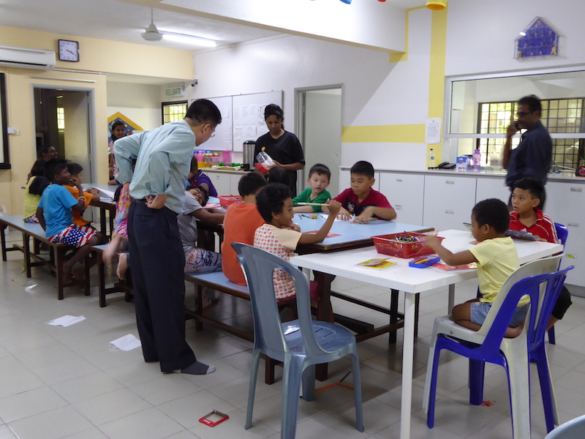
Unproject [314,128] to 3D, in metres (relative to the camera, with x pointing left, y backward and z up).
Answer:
(-0.32, -7.45, 1.30)

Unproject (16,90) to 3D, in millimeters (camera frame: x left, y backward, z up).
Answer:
(3777, -7109, 1766)

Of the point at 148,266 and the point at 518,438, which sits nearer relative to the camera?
the point at 518,438

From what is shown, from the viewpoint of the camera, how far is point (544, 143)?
12.6 feet

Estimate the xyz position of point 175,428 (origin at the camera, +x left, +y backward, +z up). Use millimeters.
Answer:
(503, -2229, -895)

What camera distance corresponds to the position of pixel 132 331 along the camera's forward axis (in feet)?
11.3

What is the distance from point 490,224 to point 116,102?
8499 mm

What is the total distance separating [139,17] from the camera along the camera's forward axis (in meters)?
6.40

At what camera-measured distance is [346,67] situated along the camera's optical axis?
6.47 metres

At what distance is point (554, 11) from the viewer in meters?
4.64

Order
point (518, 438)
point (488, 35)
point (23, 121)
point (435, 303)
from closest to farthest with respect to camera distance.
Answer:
point (518, 438), point (435, 303), point (488, 35), point (23, 121)

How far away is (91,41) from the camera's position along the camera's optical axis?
25.0ft

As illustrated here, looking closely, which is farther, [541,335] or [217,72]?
[217,72]

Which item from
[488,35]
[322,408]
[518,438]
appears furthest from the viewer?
[488,35]

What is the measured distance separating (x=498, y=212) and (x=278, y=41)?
582 centimetres

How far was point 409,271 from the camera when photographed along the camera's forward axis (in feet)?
6.98

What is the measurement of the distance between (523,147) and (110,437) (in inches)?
133

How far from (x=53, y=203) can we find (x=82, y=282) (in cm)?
67

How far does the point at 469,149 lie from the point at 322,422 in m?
4.12

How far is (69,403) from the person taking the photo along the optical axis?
8.03 feet

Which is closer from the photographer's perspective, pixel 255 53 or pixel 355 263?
pixel 355 263

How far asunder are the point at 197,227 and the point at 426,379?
2093 mm

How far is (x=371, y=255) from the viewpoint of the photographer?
2.43 meters
